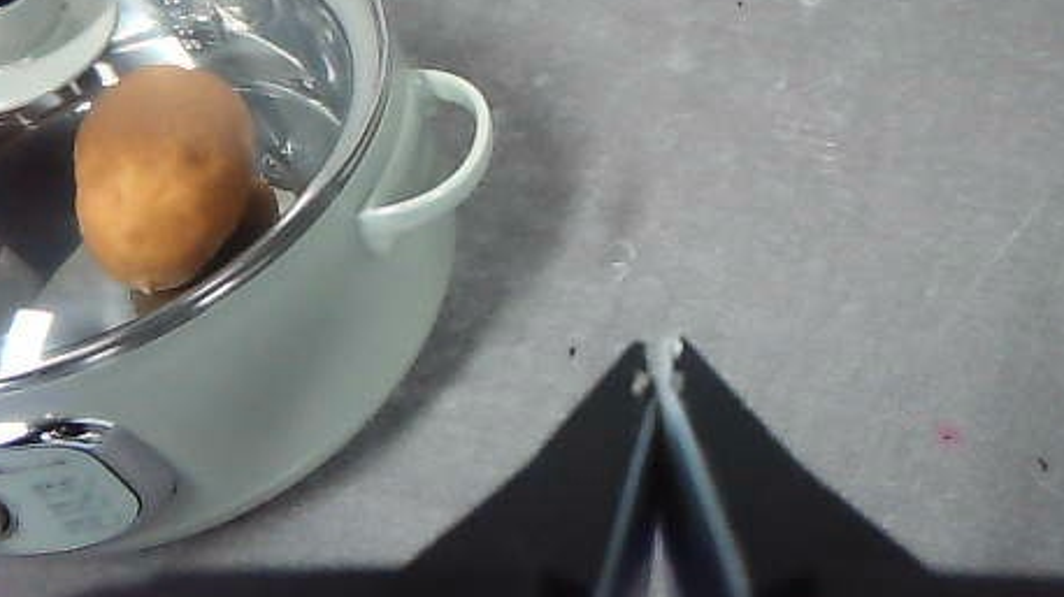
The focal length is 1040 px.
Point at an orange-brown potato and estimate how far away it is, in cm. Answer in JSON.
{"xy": [163, 177], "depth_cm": 38.5}
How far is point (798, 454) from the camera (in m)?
0.419
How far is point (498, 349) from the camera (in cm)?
45.4
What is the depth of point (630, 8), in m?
0.591
